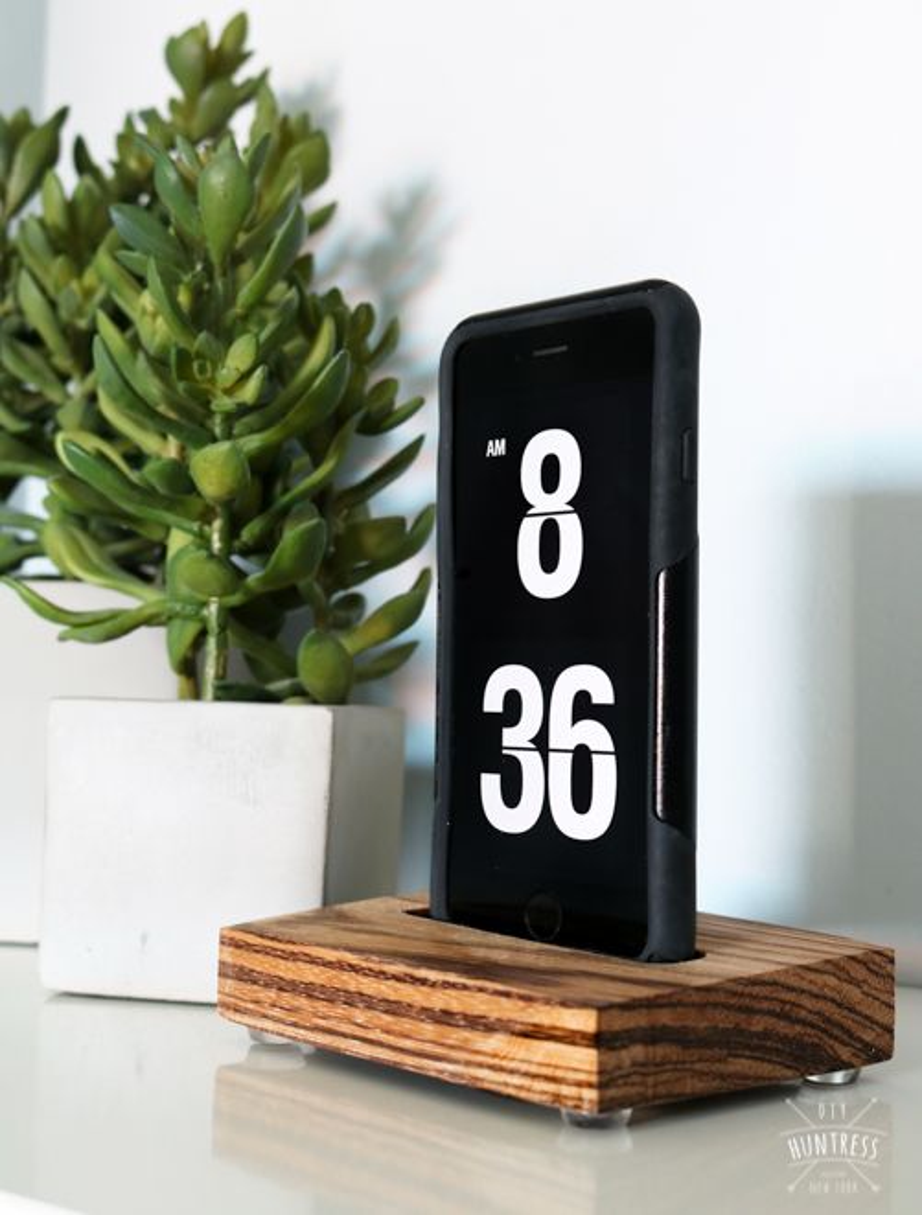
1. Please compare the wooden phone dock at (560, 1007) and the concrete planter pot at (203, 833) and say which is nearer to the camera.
The wooden phone dock
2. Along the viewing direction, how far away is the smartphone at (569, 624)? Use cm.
52.9 cm
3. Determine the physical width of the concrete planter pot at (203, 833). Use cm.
7.4 cm
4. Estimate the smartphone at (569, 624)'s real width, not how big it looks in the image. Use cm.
5.5 cm
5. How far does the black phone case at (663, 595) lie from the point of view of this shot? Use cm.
50.3 cm
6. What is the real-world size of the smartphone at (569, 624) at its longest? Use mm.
141 mm
